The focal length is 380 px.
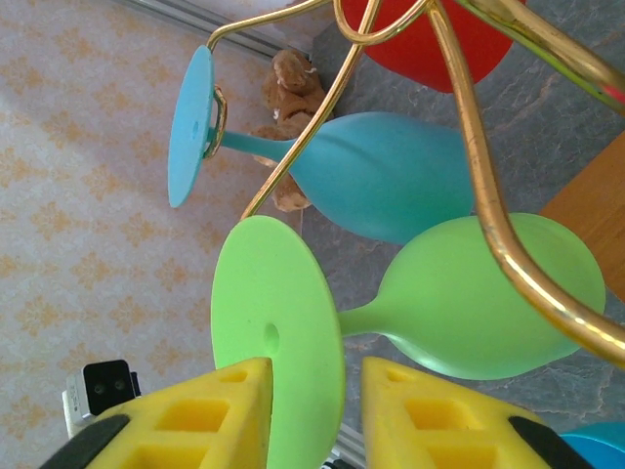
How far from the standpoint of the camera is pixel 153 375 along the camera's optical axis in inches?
25.36

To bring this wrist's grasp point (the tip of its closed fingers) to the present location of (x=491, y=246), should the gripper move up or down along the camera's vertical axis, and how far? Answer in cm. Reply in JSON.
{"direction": "up", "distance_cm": 3.3}

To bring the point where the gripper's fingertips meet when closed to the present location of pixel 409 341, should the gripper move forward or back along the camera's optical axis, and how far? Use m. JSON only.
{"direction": "forward", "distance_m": 0.057}

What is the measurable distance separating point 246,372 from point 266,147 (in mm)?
141

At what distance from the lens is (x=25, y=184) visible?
56.2 cm

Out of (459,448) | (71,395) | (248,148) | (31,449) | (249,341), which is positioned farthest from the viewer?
(31,449)

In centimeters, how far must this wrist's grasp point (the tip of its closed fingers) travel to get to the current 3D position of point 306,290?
2.1

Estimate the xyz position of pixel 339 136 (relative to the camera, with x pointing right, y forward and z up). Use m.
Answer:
(0.012, 0.205, 0.051)

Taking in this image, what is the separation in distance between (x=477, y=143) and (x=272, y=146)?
0.149 metres

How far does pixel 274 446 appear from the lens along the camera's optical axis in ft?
0.350

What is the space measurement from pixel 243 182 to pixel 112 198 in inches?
9.37

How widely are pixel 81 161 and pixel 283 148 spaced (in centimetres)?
54.1

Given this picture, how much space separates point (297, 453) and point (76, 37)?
739mm

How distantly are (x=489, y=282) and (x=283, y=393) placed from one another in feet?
0.307

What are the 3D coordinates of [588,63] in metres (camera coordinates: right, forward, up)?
(0.088, 0.123, 0.054)

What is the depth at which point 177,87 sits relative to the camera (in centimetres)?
69.8

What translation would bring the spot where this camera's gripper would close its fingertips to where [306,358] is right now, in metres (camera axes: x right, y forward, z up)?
(-0.003, 0.007, 0.002)

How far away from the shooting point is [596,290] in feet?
0.564

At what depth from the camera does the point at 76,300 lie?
588 millimetres

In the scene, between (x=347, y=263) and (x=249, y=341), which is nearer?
(x=249, y=341)

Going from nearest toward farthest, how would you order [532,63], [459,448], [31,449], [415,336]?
[459,448] < [415,336] < [532,63] < [31,449]

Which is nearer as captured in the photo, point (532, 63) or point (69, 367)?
point (532, 63)

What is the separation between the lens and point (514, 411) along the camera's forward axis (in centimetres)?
6.5

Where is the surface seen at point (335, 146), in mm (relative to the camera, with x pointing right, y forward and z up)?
(10, 202, 45)

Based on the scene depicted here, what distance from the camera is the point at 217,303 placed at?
142 mm

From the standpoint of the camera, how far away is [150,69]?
2.208ft

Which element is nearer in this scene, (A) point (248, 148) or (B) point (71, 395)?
(A) point (248, 148)
